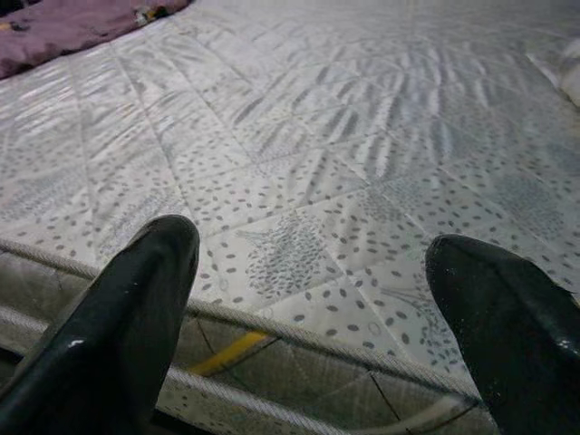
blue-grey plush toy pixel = no blue-grey plush toy visible
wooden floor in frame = no
